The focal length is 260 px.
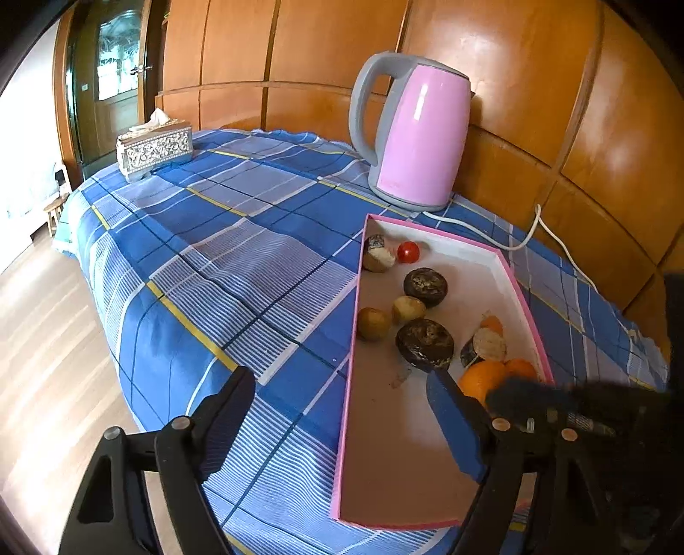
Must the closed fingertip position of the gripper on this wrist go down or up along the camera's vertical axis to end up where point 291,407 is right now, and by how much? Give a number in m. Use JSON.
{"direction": "down", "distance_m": 0.038}

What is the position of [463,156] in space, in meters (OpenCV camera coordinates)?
(0.255, -0.292, 0.440)

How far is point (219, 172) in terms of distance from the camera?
16.20 inches

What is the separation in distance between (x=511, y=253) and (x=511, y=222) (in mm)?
151

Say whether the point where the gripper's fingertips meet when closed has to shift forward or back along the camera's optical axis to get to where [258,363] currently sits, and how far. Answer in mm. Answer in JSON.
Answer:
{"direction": "forward", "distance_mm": 50}

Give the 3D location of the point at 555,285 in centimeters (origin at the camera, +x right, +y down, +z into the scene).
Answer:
(37.2, -2.1, 33.9)

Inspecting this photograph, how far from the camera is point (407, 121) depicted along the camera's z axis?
0.963 feet

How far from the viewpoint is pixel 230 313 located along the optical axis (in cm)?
20.3

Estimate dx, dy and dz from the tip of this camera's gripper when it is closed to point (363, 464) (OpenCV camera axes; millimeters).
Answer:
(15, 71, 11)

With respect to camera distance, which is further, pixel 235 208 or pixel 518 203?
pixel 518 203

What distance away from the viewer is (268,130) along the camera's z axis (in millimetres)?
646

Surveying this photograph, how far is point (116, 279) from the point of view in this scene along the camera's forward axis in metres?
0.216

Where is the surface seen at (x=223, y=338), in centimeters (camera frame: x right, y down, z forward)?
(-8.9, 3.2, 18.7)

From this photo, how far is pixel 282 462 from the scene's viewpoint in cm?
14.3

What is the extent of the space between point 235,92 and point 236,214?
0.638m

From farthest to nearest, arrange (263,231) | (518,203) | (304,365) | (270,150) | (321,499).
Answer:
(270,150) > (518,203) > (263,231) > (304,365) > (321,499)

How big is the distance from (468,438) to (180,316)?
21.9cm

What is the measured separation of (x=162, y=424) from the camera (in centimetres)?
18.2

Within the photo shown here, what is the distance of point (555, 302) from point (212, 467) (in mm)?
449

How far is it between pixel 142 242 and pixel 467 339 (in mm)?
379

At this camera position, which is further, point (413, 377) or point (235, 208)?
point (235, 208)

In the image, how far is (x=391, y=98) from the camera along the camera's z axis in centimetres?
28.6

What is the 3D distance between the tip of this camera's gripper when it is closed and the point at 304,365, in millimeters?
61

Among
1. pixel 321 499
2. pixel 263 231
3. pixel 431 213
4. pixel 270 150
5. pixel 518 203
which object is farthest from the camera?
pixel 270 150

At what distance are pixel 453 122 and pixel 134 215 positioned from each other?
1.574 ft

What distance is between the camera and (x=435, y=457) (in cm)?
14.8

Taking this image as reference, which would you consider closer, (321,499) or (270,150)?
(321,499)
